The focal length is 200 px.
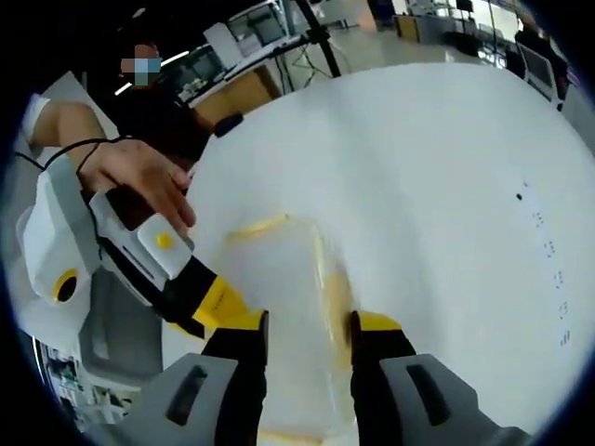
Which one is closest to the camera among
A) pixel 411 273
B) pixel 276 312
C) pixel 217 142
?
pixel 411 273

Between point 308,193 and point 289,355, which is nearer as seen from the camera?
point 289,355

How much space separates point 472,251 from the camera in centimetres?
14.6

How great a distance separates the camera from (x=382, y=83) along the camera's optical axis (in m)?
0.348

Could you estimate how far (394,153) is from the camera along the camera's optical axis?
9.39 inches

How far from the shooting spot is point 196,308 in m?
0.089

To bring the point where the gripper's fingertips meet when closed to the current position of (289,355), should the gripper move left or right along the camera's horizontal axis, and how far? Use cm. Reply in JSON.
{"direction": "left", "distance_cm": 2.8}

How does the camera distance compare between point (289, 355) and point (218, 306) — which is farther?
point (289, 355)

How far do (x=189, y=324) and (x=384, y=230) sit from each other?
0.679 feet

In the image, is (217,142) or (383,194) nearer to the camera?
(383,194)

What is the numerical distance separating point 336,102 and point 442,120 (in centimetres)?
22.1

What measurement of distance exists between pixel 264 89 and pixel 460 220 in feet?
6.082

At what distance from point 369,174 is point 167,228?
0.745ft

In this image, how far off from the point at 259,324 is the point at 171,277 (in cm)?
5.0

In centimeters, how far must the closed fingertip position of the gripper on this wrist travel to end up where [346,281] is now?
6.7

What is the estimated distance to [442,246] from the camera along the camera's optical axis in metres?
0.164

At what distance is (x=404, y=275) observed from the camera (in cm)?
16.8

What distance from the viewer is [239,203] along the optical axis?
12.05 inches

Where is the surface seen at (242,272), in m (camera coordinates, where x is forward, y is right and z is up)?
(0.240, -0.082, -0.060)

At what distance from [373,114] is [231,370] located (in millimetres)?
377

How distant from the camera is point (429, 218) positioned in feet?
0.596

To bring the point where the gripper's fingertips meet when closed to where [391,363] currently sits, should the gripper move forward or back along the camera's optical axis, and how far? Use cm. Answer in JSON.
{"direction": "back", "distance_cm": 7.3}

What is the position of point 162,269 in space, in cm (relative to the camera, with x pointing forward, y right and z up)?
(7.9, -7.3, -2.2)

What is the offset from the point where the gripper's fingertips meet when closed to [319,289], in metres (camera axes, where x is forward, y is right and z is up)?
(0.067, 0.002, -0.009)

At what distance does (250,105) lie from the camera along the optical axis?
5.028 ft

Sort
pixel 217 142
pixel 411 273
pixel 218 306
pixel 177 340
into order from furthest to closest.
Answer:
pixel 217 142
pixel 177 340
pixel 411 273
pixel 218 306

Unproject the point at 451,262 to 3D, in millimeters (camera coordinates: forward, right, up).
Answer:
(153, 142, -35)
